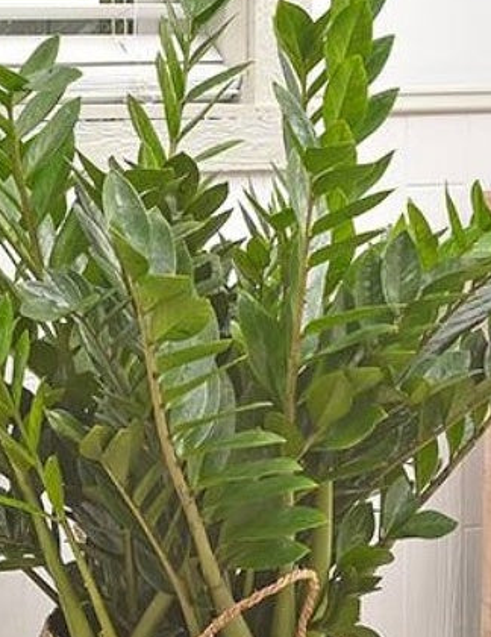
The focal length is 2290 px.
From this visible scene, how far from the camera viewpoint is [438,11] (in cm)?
307

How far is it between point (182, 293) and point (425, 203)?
1.01 m

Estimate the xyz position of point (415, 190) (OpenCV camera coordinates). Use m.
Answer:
(0.23, -0.17, 3.07)

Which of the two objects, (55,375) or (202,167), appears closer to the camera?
(55,375)

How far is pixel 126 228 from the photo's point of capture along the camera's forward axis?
217cm

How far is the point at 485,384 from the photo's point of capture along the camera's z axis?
2417 millimetres

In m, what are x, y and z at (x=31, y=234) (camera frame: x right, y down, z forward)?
(-0.22, -0.09, 2.37)

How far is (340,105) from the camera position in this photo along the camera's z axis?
2.36 metres

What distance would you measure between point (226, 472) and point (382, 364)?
0.68 ft

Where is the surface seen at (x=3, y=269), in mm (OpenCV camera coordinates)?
(-301, -62, 2854)

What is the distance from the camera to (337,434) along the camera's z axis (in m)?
2.34

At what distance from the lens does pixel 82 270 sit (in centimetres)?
251

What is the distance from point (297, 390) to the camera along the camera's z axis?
2.42 m

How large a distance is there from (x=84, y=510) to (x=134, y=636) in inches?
5.7

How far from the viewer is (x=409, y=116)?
121 inches

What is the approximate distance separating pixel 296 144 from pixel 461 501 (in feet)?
3.36

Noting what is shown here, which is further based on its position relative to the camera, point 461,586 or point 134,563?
point 461,586

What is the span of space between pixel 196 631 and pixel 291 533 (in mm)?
181

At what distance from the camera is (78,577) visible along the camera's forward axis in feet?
8.50

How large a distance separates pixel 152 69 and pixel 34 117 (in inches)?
20.8

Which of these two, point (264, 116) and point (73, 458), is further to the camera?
point (264, 116)
